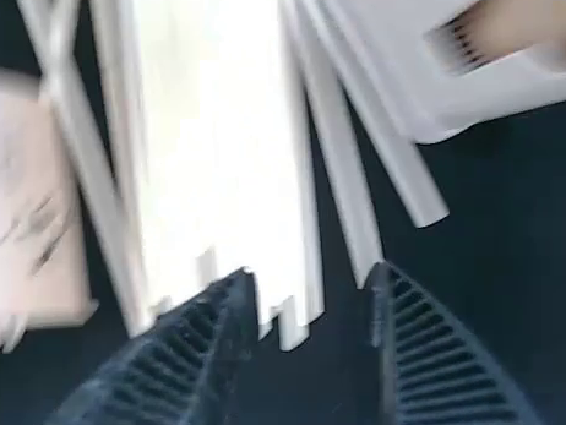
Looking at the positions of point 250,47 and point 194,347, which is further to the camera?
point 250,47

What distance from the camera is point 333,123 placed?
0.271 meters

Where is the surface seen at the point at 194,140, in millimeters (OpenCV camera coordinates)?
(-41, -33, 255)

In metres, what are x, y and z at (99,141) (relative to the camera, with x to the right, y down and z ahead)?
(-0.081, -0.031, 0.247)

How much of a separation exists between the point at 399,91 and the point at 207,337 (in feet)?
0.657

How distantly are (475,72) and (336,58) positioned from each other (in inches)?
2.70

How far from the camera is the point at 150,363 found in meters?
0.103

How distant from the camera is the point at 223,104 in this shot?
10.13 inches

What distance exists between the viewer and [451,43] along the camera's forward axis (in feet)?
0.765

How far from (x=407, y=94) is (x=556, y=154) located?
95 mm

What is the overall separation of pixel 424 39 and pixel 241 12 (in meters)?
0.084

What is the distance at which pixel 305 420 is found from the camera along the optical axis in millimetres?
269

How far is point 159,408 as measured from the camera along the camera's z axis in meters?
0.093

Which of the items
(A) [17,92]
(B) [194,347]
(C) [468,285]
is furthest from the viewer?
(C) [468,285]

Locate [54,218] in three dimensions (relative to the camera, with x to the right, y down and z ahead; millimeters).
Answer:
(-97, 3, 239)

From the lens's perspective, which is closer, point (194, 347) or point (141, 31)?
point (194, 347)

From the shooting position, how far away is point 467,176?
289 mm

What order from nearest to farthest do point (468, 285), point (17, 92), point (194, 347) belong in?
point (194, 347)
point (17, 92)
point (468, 285)

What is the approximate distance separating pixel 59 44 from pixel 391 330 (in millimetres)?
202

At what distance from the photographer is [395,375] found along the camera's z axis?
9.8cm

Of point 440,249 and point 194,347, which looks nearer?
point 194,347

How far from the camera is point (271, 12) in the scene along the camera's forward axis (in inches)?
10.20
